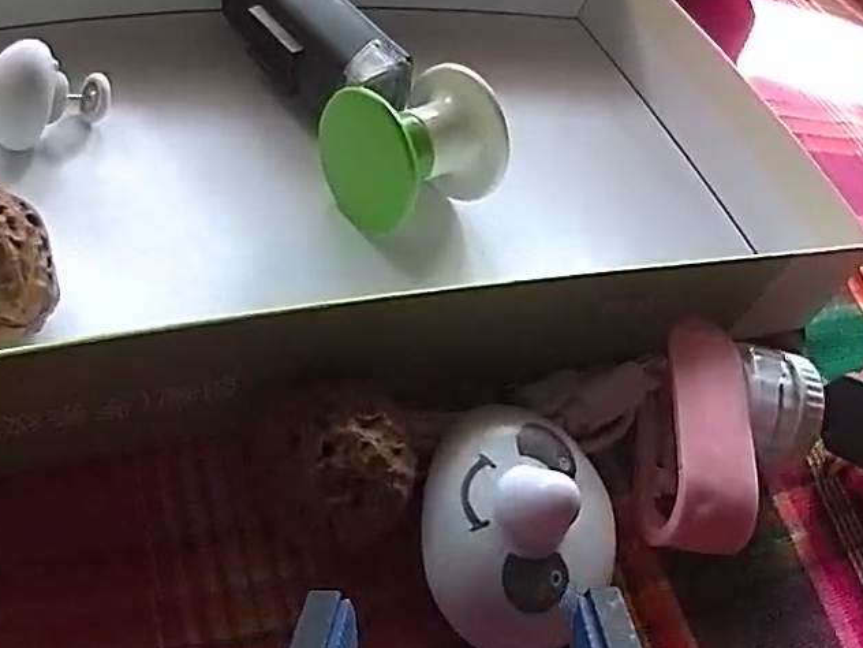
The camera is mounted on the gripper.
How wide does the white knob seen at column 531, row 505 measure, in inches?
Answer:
about 0.5 inches
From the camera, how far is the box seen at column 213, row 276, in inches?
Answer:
about 6.7 inches
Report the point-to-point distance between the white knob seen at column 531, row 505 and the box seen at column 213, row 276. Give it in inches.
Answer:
about 3.3 inches
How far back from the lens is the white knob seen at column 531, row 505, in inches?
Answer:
about 5.2 inches
